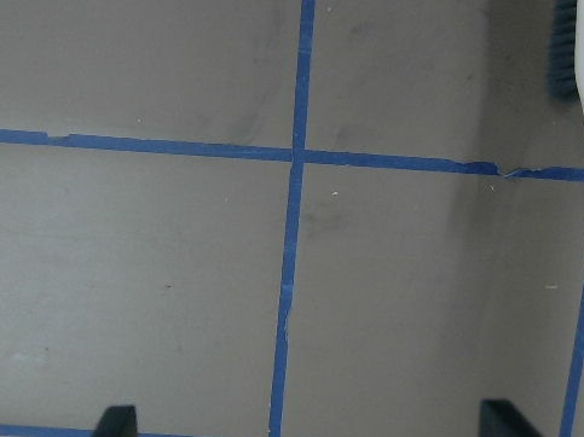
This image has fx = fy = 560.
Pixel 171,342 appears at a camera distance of 44.7 cm.
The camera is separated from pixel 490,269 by 44.9 cm.
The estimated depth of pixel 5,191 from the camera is 42.2 cm.
